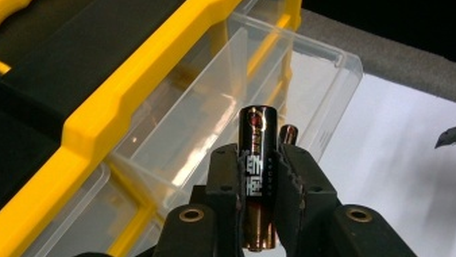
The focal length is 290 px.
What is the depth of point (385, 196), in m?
0.425
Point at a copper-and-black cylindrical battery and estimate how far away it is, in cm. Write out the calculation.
Location: (257, 121)
Edge pixels: (258, 106), (258, 250)
Span in the image = 250 − 106 = 144 px
True span ≈ 5.0 cm
Distance = focal length × true span / span in the image = 290 × 5.0 / 144 = 10.1 cm
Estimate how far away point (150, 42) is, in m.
0.149
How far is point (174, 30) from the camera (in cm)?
15.3
